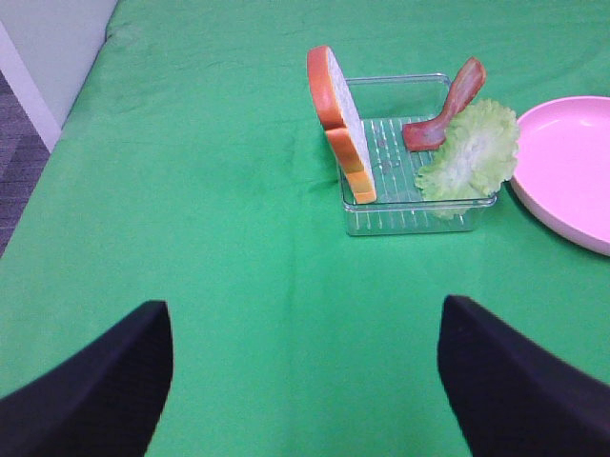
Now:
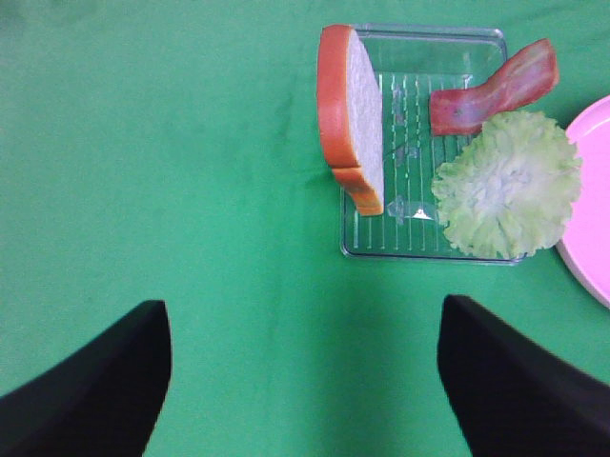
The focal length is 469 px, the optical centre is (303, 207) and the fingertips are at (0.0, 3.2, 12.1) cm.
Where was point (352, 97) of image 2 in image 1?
[334, 82]
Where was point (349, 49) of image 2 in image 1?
[328, 58]
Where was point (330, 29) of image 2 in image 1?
[314, 49]
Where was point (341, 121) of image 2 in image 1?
[329, 98]
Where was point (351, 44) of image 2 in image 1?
[329, 55]
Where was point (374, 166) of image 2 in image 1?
[359, 139]
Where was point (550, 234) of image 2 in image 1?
[508, 170]
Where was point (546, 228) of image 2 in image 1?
[504, 167]
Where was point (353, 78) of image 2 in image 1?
[334, 74]
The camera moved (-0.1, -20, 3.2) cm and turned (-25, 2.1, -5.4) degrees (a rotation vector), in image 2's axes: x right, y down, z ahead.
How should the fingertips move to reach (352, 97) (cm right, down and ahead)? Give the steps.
Same point in image 1: (334, 82)
Lens distortion: small
Corrected for the turn = (334, 82) rotated by (25, -2.1, 5.4) degrees = (348, -180)
Disparity in y = -180 − 97 = -277 px
Pixels from centre = -180 − 207 = -387 px
Depth = (focal length × move down − pixels from centre × move ahead) / disparity = (469 × (-20) − (-387) × 3.2) / (-277) = (-9380 − (-1238.4)) / (-277) = -8141.6 / (-277) = 29.4 cm
Right of the camera = (x − centre x) × depth / focal length = (352 − 303) × 29.4 / 469 = 3.1 cm
Down from the camera = (y − centre y) × depth / focal length = (97 − 207) × 29.4 / 469 = -6.9 cm
From the fingertips = (right, down, depth) − fingertips = (3.1, -6.9, 29.4) − (0.0, 3.2, 12.1) = (3.1, -10.1, 17.3) cm
Is that point where the fingertips would close? no
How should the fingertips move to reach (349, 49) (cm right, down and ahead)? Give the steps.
Same point in image 1: (328, 58)
Lens distortion: small
Corrected for the turn = (328, 58) rotated by (25, -2.1, 5.4) degrees = (345, -220)
Disparity in y = -220 − 49 = -269 px
Pixels from centre = -220 − 207 = -427 px
Depth = (focal length × move down − pixels from centre × move ahead) / disparity = (469 × (-20) − (-427) × 3.2) / (-269) = (-9380 − (-1366.4)) / (-269) = -8013.6 / (-269) = 29.8 cm
Right of the camera = (x − centre x) × depth / focal length = (349 − 303) × 29.8 / 469 = 2.9 cm
Down from the camera = (y − centre y) × depth / focal length = (49 − 207) × 29.8 / 469 = -10.0 cm
From the fingertips = (right, down, depth) − fingertips = (2.9, -10.0, 29.8) − (0.0, 3.2, 12.1) = (2.9, -13.2, 17.7) cm
Is that point where the fingertips would close? no
